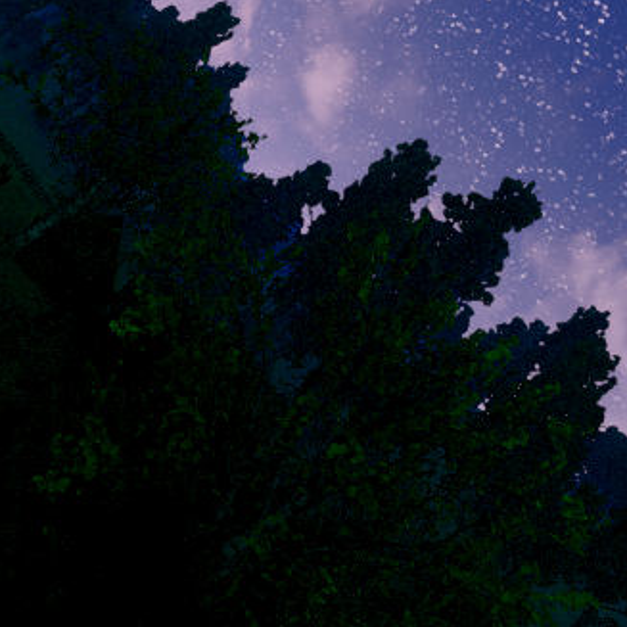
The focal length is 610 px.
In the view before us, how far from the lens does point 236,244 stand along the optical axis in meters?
14.3

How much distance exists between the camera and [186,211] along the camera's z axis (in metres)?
11.0

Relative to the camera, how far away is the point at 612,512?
82.2 meters

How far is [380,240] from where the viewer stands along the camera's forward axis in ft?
32.8

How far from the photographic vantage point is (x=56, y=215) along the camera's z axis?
1225 inches
